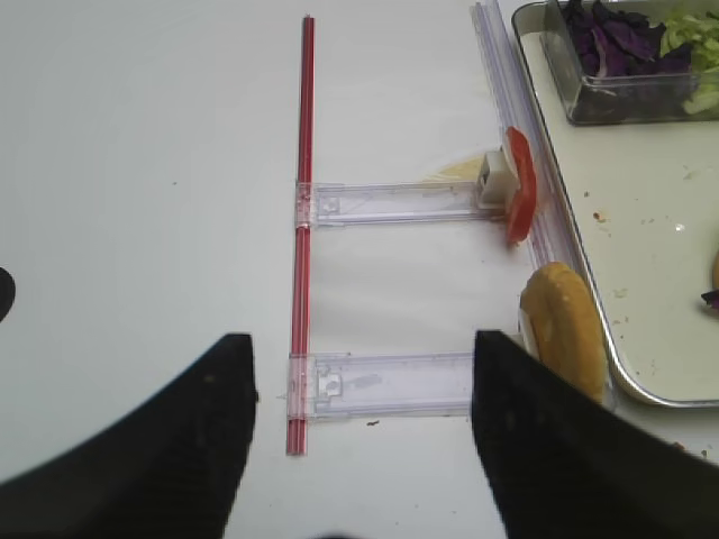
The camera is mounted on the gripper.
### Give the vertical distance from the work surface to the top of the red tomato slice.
5.1 centimeters.

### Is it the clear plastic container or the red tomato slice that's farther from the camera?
The clear plastic container.

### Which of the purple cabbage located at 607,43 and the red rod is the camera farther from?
The purple cabbage.

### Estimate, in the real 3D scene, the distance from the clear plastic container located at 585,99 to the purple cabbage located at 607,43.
6.9 centimeters.

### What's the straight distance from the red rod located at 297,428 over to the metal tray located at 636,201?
28.5 centimeters.

